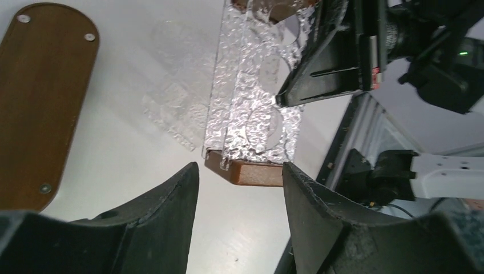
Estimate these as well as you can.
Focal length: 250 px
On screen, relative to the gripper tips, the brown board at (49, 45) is higher.
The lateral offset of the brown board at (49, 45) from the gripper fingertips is 26.3 cm left.
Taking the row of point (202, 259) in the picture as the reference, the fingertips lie above it.
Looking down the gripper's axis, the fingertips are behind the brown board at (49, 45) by 22.7 cm.
